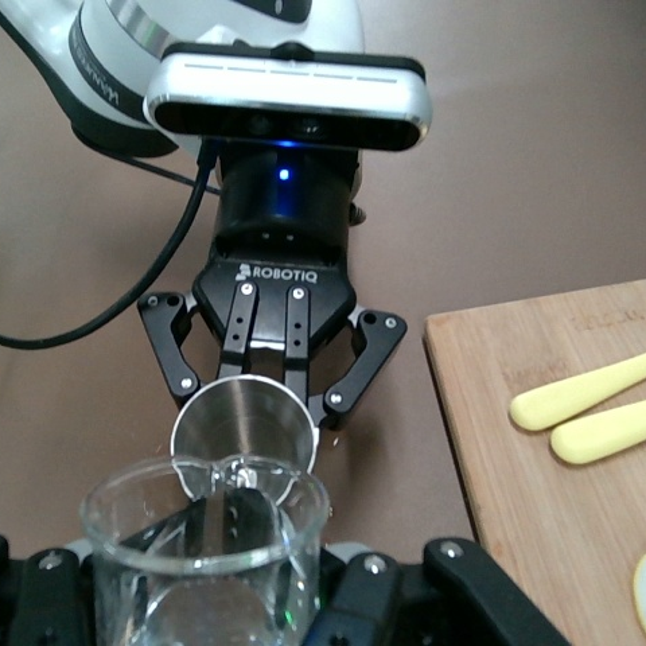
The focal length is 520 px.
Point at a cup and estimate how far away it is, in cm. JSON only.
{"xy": [210, 564], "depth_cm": 10.3}
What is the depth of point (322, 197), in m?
0.249
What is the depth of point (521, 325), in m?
0.322
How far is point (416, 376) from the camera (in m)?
0.340
